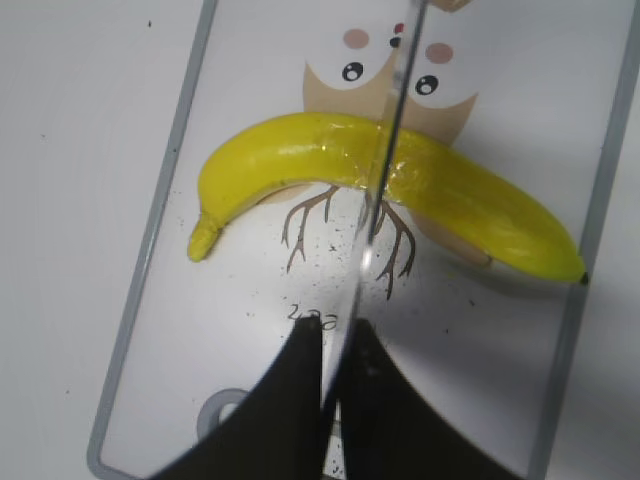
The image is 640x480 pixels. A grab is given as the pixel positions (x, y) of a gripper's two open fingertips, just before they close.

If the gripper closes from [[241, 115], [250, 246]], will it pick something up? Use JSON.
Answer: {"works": false, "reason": "off_balance"}

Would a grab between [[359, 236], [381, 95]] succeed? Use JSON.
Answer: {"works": true}

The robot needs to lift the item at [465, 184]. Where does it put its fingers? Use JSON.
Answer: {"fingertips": [[368, 233], [374, 102]]}

